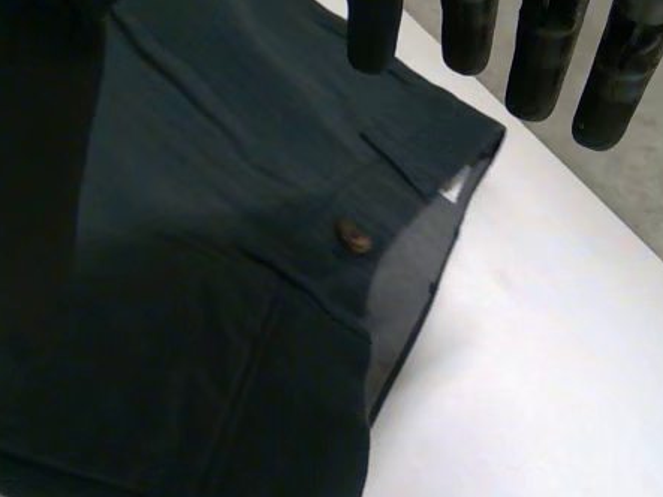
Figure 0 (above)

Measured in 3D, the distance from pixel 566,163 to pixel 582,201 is 8.4 centimeters.
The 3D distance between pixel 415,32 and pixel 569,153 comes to 22.7 centimeters.
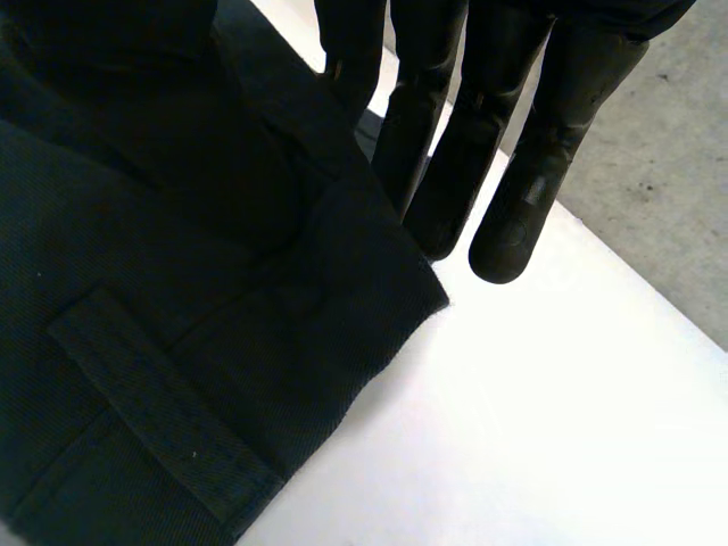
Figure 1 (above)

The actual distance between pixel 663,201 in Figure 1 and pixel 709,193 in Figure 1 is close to 4.1 centimeters.
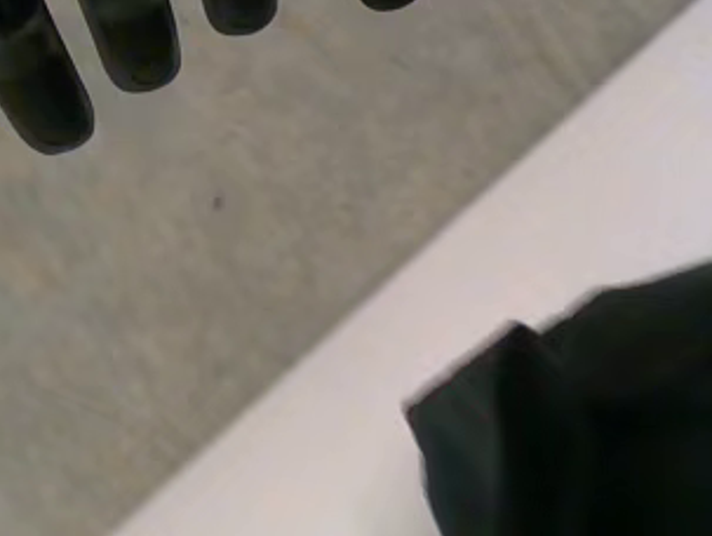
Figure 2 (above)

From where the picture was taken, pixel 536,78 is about 55.5 centimeters away.
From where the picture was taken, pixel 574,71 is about 55.9 centimeters away.
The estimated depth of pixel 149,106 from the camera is 51.6 centimeters.
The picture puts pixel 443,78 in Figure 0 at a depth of 64.2 centimeters.
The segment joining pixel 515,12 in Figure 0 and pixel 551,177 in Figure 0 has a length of 20.9 centimeters.
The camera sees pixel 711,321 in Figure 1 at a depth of 51.0 centimeters.
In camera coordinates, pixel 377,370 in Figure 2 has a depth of 46.4 centimeters.
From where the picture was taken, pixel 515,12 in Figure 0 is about 66.5 centimeters away.
